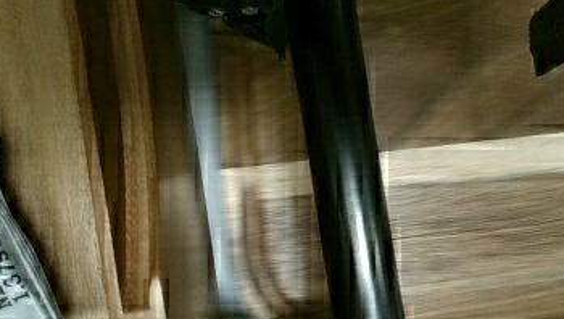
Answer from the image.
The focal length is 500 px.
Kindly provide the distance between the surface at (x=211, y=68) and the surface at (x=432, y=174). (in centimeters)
About 10.6cm, straight-line.

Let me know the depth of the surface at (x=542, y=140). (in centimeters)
The depth is 21.5cm.

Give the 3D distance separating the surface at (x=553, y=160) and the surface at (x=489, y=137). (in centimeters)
Just about 3.1cm.

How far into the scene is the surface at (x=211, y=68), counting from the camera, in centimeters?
Close to 21.3cm.

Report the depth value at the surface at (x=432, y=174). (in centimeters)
About 21.4cm.

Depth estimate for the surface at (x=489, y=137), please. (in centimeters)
21.5cm from the camera.

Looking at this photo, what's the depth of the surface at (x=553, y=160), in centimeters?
Around 21.5cm.

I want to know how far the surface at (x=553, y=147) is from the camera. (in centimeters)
Estimated at 21.5cm.

